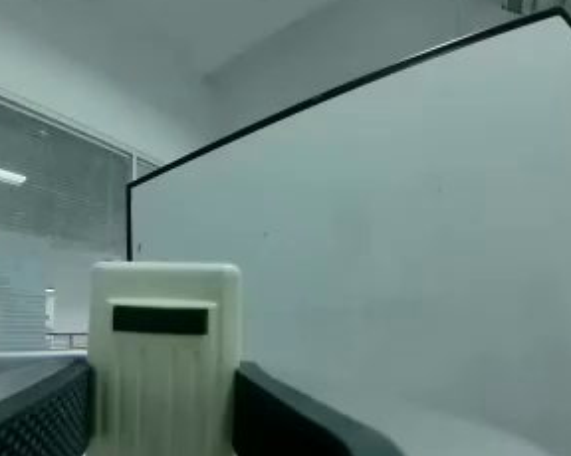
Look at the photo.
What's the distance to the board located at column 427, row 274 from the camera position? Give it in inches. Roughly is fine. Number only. 21
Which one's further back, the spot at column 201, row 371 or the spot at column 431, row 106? spot at column 431, row 106
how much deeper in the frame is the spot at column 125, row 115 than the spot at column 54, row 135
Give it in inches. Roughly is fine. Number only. 21
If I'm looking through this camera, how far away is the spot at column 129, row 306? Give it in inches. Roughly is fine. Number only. 3
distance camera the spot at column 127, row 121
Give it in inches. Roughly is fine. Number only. 70
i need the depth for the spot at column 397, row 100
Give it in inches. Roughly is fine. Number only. 23
